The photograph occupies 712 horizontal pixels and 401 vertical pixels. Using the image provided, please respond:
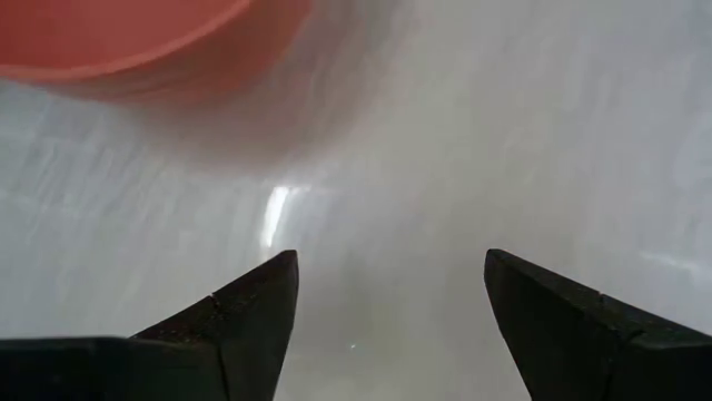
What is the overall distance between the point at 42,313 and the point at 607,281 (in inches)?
9.80

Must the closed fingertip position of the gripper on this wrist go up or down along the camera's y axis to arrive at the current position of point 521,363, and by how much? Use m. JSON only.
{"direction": "down", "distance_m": 0.020}

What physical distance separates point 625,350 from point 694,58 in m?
0.178

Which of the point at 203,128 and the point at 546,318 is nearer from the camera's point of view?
the point at 546,318

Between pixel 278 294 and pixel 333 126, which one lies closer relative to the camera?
pixel 278 294

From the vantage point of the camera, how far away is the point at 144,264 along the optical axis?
0.522 ft

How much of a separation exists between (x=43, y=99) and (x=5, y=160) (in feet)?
0.109

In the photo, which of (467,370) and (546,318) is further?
(467,370)

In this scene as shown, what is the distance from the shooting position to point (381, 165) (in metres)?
0.163

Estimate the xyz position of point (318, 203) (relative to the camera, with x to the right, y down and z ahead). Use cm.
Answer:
(-1.8, -0.1, 16.1)

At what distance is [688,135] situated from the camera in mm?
162

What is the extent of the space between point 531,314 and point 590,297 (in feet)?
0.044

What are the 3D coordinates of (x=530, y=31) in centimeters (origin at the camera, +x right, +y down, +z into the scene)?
(8.0, -8.1, 16.7)

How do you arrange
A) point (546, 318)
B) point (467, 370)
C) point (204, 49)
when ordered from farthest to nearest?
point (467, 370) → point (204, 49) → point (546, 318)

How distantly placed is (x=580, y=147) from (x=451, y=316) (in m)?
0.096

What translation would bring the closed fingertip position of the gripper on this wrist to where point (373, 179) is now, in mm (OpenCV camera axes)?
(-4, -30, 52)

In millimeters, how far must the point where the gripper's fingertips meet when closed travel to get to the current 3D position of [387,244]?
49

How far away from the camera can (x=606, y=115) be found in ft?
0.531

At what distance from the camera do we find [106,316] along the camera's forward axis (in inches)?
6.17

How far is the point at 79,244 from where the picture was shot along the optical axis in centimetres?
16.0

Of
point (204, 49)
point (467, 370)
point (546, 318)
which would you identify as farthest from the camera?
point (467, 370)

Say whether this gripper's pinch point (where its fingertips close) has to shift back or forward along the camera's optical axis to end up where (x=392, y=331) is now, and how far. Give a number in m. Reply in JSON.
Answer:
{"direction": "forward", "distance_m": 0.045}

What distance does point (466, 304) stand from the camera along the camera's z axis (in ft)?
0.505

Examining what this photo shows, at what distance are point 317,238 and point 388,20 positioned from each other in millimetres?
108

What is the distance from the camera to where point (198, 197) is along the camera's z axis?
0.532 ft

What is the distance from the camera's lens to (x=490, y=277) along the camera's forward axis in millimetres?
104

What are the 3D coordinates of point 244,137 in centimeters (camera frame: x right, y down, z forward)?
(-5.3, -3.1, 16.5)
